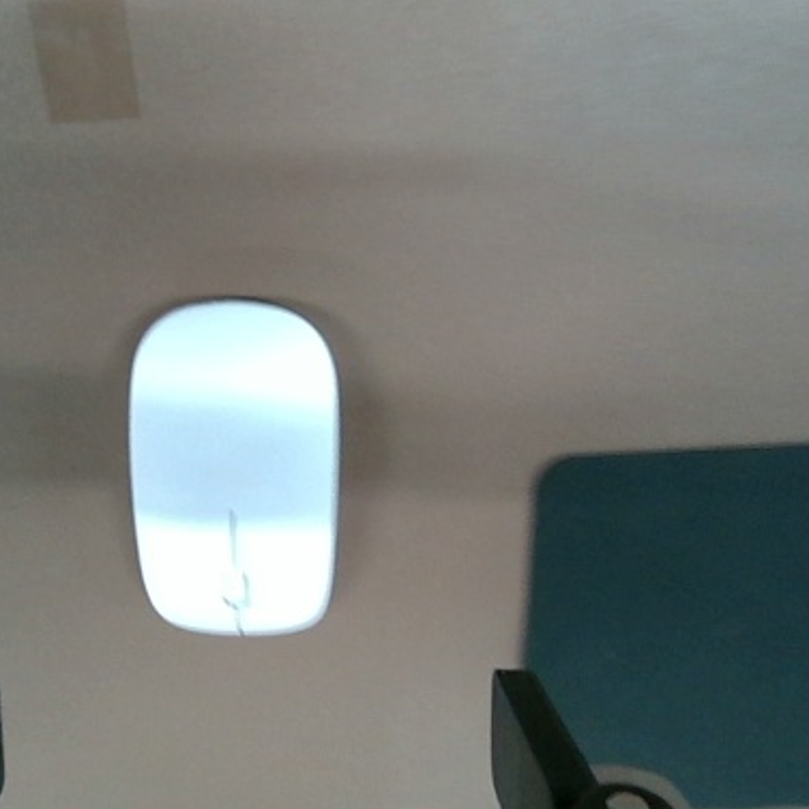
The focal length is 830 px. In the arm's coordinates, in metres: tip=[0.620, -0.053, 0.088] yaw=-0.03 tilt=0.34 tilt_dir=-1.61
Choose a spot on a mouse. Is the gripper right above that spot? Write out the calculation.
Mouse: at (234, 505)
Spot straight below the gripper: (267, 465)
Gap right in the picture ≈ -0.010 m
Gap up in the picture ≈ -0.012 m
Picture right, in the arm's axes = (cos(yaw), sin(yaw)) = (cos(-0.03), sin(-0.03)) = (1.000, -0.030)
Picture up, in the arm's axes = (-sin(yaw), cos(yaw)) = (0.030, 1.000)
Move = gap right · picture right + gap up · picture up = -0.010 · (1.000, -0.030) + (-0.012) · (0.030, 1.000) = (-0.010, -0.012) m
New position = tip + move = (0.620, -0.053) + (-0.010, -0.012) = (0.610, -0.065) m
Length of the move = √((-0.010)² + (-0.012)²) = 0.016 m
Lined up (within 0.02 m)? 0.016 < 0.02, so yes
